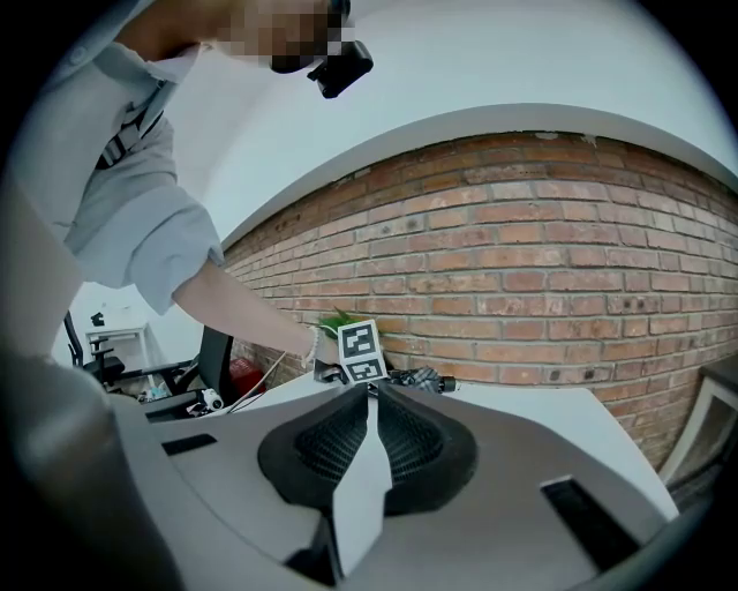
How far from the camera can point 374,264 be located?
55.9cm

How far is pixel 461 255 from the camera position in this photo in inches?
16.48

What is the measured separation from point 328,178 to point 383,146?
0.829 feet

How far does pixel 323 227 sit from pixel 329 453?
2.446 ft

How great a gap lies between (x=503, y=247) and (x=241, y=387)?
1.56 meters

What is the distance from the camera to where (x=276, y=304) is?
917 mm

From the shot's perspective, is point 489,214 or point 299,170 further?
point 299,170

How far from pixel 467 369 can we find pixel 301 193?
2.914 feet

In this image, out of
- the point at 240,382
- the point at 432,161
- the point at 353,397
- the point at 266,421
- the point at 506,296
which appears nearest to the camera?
the point at 266,421

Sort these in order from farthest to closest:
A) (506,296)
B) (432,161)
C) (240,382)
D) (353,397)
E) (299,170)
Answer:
(240,382) → (299,170) → (432,161) → (506,296) → (353,397)

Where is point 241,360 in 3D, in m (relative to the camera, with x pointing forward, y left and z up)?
(1.227, 1.093, -0.561)

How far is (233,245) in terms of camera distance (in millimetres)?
1387

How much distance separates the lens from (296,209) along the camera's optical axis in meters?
0.81

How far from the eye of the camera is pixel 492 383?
14.56 inches

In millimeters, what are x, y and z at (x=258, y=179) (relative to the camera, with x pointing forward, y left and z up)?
(764, 619, 638)

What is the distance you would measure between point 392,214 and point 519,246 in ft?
1.22

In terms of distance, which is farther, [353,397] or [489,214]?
[489,214]

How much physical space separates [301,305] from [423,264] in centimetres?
57.9

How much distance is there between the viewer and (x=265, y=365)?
1059 millimetres

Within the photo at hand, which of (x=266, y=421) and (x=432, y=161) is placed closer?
(x=266, y=421)

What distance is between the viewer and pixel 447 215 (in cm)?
43.4

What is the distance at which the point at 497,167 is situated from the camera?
0.35 metres

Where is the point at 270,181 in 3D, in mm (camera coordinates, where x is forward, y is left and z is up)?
(684, 482, 543)
